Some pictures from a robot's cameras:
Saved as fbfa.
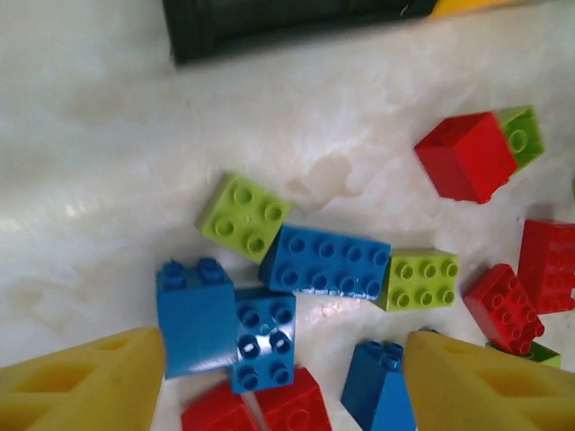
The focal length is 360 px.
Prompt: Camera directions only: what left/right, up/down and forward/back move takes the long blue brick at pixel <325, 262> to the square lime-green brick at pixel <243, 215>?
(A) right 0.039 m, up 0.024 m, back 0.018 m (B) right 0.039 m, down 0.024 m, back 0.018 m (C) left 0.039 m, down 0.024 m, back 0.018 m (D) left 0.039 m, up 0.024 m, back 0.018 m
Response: D

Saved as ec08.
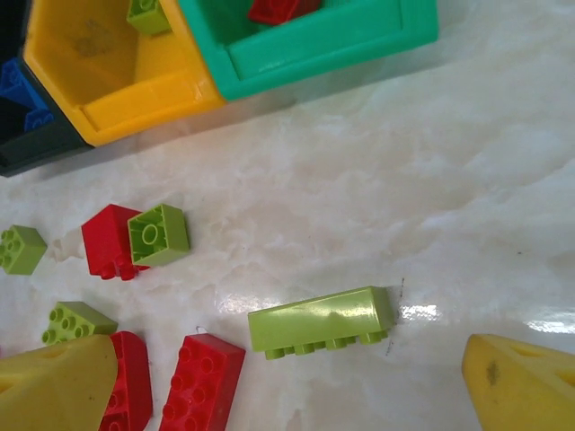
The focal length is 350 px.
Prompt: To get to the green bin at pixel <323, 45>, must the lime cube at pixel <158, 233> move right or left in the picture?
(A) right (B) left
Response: A

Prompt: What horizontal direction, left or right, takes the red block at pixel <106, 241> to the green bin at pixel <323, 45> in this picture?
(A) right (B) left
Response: A

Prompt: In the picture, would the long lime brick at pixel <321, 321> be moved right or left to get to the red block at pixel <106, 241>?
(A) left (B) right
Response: A

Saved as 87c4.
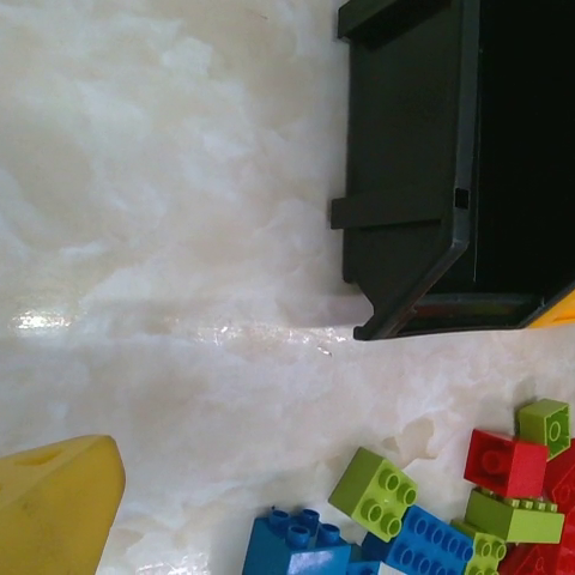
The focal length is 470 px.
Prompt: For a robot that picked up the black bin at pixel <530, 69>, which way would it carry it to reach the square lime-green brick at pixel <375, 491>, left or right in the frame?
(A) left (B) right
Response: A

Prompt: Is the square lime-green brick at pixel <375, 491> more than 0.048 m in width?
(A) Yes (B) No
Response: B

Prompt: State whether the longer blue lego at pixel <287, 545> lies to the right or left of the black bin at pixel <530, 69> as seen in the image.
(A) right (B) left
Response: B

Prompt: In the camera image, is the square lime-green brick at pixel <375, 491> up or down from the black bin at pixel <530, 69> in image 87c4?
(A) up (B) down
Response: B

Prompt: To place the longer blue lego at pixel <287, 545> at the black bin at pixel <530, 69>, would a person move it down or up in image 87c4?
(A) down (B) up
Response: B

